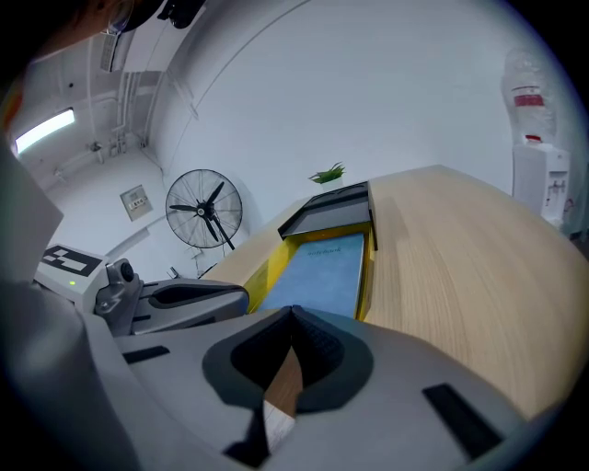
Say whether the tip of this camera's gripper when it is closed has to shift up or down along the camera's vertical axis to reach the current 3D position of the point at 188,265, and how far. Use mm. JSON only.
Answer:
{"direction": "down", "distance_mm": 486}

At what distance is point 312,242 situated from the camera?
294mm

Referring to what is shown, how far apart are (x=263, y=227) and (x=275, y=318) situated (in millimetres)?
686

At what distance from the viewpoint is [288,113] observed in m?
0.737

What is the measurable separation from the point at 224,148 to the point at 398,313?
5.126 feet

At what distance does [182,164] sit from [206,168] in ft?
2.113

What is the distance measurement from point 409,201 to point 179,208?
1.611 metres

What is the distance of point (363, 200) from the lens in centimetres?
30.1

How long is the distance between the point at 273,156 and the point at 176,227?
3.732ft

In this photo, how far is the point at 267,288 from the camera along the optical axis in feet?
0.850

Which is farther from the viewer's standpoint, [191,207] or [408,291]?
[191,207]

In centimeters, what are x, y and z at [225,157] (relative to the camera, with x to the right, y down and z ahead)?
(-64.8, -77.8, 115.7)

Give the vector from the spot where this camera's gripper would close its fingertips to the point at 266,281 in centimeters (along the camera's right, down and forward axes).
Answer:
(-4.5, 3.2, 15.5)

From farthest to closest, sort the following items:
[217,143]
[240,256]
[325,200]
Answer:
[217,143], [240,256], [325,200]

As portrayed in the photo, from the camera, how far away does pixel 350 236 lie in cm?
24.9

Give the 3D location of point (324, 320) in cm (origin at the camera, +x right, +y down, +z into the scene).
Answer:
(2.0, 5.4, 8.2)

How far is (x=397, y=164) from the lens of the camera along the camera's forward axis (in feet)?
2.083

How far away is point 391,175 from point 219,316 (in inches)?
36.32

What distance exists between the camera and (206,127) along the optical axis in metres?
1.044

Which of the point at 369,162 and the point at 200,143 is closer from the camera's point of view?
the point at 369,162

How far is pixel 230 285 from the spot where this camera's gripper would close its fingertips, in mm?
64

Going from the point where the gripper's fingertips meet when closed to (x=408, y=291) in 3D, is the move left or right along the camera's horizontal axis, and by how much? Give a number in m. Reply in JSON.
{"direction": "right", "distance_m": 0.154}

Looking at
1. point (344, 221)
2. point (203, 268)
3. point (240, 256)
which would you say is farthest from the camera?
point (203, 268)

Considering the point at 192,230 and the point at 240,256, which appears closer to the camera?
the point at 240,256

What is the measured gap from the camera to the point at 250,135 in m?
0.935

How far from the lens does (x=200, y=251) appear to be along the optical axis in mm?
2533

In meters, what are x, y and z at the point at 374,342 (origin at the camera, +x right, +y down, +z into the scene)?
(0.038, 0.050, 0.051)
